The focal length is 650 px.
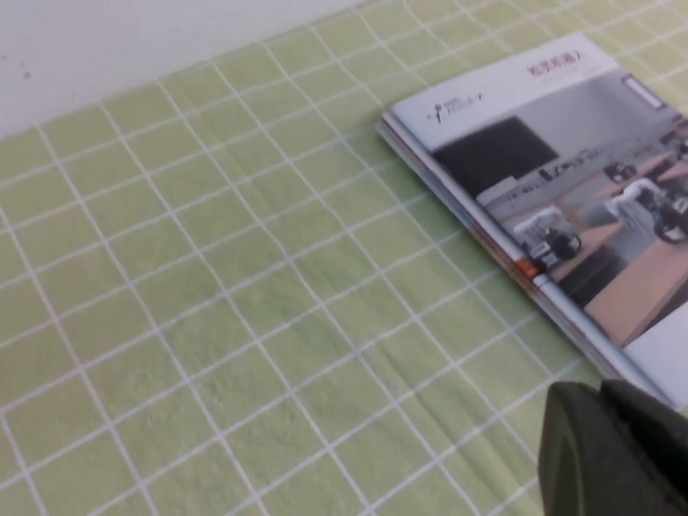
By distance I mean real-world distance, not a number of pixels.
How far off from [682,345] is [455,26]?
37.8 cm

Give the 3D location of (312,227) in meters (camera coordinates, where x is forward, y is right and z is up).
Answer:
(0.489, -0.021, 0.030)

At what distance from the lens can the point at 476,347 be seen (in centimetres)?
43.8

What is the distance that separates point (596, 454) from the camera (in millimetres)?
85

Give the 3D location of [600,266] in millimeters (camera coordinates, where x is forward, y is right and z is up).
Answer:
(463, 184, 1)

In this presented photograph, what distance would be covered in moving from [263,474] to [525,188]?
290 mm

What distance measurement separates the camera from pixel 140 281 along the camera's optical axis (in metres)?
0.452

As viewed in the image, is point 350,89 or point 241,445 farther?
point 350,89

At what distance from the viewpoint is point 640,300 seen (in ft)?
1.465

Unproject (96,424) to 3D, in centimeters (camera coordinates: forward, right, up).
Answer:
(39.3, -14.6, -9.5)

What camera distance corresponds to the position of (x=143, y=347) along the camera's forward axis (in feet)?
1.390

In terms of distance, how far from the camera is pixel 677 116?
22.41 inches

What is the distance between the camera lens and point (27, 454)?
380 millimetres

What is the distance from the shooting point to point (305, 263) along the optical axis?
0.470m

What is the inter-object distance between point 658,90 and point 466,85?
7.42 inches

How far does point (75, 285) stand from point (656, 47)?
58.2cm

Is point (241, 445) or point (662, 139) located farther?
point (662, 139)

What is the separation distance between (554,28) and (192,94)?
36.6cm

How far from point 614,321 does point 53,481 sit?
1.189 feet

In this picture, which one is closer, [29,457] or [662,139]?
[29,457]

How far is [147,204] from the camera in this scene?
49.0cm
